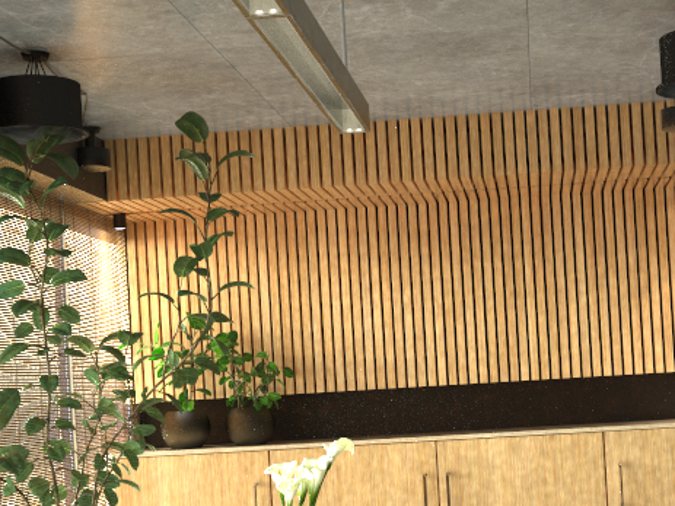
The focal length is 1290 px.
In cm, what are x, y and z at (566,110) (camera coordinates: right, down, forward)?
(157, -98, 890)

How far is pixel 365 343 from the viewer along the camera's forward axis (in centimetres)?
1010

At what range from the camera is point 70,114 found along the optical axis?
6945 mm

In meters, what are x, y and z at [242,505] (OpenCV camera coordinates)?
(-0.70, 1.86, 9.51)

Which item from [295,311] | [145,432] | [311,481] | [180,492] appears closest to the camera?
[311,481]

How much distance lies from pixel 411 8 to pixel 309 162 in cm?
288

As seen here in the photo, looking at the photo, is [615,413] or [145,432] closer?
[145,432]

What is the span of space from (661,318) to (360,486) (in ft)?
8.91

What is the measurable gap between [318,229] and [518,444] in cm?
235

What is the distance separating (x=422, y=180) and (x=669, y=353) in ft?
8.00

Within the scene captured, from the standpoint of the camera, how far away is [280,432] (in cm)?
1034

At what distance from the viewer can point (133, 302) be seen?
1042 centimetres

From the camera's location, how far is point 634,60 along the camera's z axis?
25.2ft

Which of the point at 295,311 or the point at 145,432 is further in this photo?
the point at 295,311

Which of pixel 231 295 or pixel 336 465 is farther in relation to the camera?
pixel 231 295

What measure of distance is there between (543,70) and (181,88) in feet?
7.11

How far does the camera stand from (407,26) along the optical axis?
682 centimetres

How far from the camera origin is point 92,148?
884cm

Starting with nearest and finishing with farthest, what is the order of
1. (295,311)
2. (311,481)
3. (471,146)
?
(311,481) → (471,146) → (295,311)

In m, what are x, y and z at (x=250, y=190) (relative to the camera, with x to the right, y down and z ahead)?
(-0.60, -0.43, 9.19)

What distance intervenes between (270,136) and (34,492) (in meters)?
3.05

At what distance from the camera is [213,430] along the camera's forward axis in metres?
10.4

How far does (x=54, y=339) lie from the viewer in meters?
7.59
